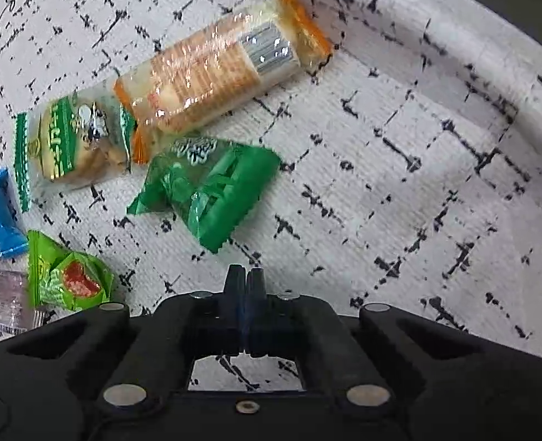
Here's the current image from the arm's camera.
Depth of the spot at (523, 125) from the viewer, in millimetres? 126 millimetres.
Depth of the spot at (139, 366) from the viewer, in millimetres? 66 millimetres.
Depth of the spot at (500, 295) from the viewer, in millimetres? 145 millimetres.
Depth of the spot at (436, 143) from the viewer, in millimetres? 154 millimetres.
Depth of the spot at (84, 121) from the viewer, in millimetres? 193 millimetres.
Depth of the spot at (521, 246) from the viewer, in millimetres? 144 millimetres.
